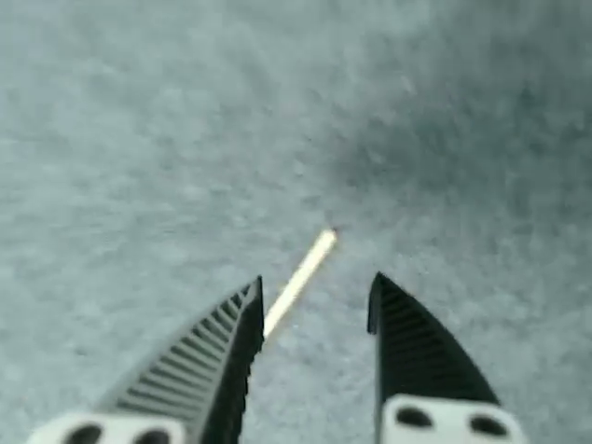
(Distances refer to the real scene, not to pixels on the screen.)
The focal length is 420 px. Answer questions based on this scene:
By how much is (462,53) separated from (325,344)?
13.0cm

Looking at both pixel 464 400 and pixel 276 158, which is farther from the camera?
pixel 276 158

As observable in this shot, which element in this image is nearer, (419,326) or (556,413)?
(419,326)

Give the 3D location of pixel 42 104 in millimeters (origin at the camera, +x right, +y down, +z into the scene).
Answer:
(-120, -56, 199)

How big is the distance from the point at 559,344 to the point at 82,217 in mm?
216

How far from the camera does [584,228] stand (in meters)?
0.158

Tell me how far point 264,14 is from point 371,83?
5.1 centimetres

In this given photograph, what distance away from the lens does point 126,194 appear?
196mm

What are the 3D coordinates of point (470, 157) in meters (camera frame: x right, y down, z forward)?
(0.067, -0.025, 0.162)

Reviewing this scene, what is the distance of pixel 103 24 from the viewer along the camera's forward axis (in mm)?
186

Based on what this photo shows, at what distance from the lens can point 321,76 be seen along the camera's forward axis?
0.167 metres

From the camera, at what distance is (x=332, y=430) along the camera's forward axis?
0.195m

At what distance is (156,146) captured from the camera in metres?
0.188

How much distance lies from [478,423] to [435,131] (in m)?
0.116

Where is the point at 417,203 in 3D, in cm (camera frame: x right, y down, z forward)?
(4.8, -0.7, 16.9)

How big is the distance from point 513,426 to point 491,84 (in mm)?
127

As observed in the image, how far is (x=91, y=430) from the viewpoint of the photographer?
0.229ft

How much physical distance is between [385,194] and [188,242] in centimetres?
9.0

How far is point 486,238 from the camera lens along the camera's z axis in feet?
0.543

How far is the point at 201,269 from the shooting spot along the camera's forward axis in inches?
7.62

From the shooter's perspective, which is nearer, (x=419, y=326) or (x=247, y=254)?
(x=419, y=326)
